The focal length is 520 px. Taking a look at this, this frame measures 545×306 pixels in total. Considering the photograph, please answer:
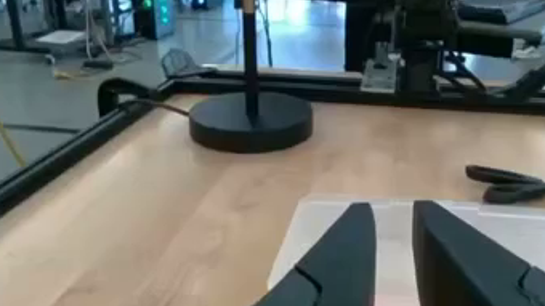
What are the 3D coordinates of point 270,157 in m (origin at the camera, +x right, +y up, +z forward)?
(0.000, -0.005, 0.594)

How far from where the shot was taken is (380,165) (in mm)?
568

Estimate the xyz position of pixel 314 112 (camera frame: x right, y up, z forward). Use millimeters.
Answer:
(62, 57, 732)

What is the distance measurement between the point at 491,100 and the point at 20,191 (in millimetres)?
598

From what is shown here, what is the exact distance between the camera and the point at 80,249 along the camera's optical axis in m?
0.441

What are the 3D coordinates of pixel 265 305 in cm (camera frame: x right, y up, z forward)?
(-0.1, -1.9, 6.7)

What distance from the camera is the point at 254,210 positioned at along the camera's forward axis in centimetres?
48.7

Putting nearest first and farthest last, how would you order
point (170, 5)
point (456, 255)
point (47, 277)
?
1. point (456, 255)
2. point (47, 277)
3. point (170, 5)

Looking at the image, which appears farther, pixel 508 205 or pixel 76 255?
pixel 508 205

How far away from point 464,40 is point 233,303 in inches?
33.06

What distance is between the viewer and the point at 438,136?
645mm

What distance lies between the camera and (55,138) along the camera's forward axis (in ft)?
9.401

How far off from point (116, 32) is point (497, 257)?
4.988 meters

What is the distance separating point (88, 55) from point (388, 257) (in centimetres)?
427.1

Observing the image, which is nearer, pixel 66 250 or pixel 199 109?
pixel 66 250

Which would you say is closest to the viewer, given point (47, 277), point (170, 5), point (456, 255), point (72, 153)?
point (456, 255)

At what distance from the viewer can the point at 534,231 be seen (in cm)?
41.7

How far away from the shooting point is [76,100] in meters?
3.440

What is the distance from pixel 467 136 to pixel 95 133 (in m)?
0.455

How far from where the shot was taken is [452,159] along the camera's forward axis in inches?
22.87

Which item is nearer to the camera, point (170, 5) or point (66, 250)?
point (66, 250)

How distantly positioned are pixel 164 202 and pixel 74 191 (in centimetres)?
9.4

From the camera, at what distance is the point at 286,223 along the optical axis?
46.6cm
